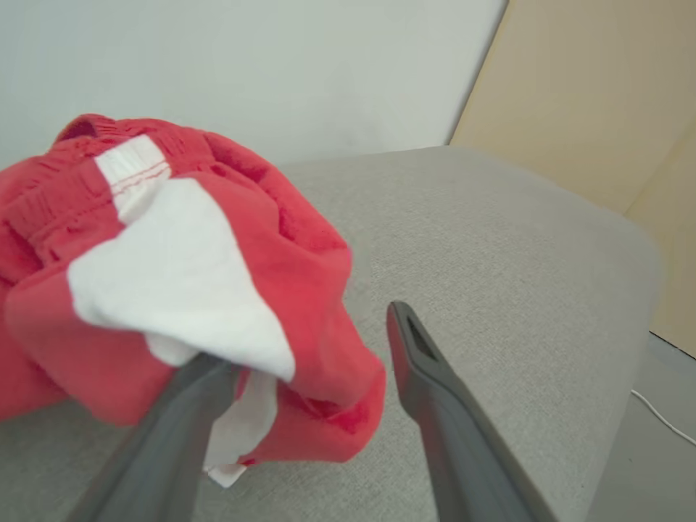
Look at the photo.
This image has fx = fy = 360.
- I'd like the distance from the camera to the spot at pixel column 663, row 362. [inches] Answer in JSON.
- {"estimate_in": 34.7}
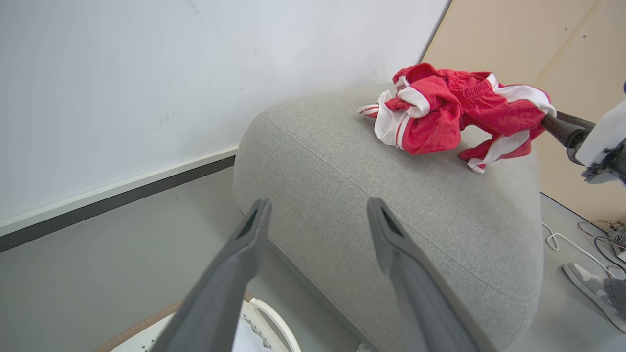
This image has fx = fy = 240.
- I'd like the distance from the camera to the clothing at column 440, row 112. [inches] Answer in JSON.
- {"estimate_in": 13.4}
